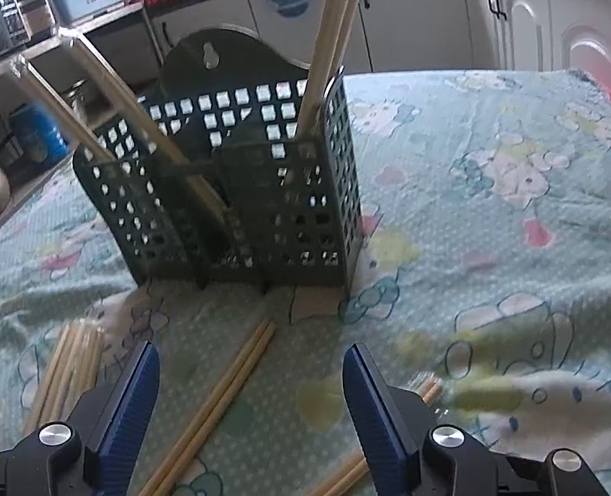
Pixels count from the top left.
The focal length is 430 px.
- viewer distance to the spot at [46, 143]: 1.02 m
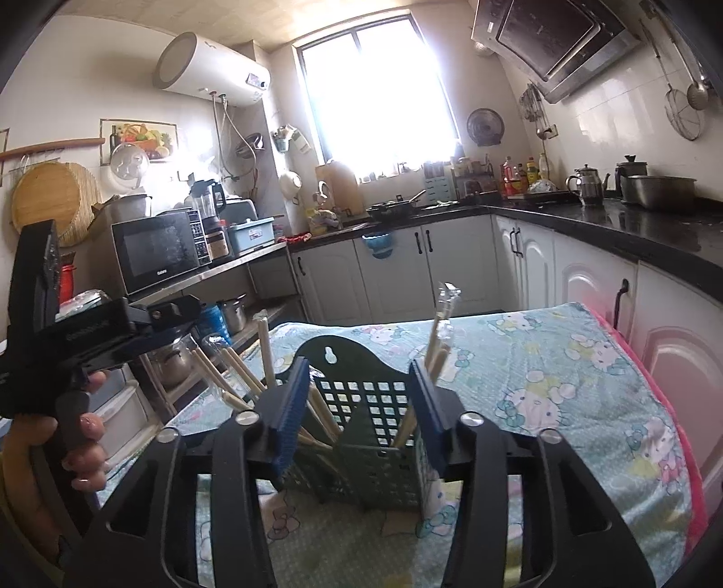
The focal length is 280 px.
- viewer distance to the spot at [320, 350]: 0.25 m
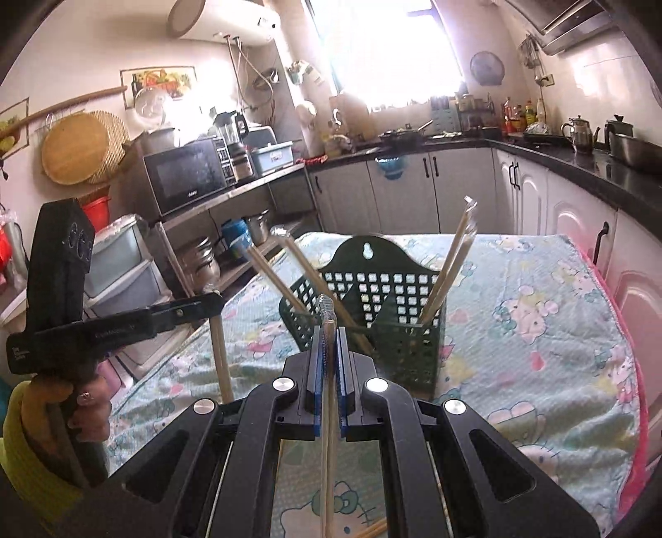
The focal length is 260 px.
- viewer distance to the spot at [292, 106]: 1.70 m
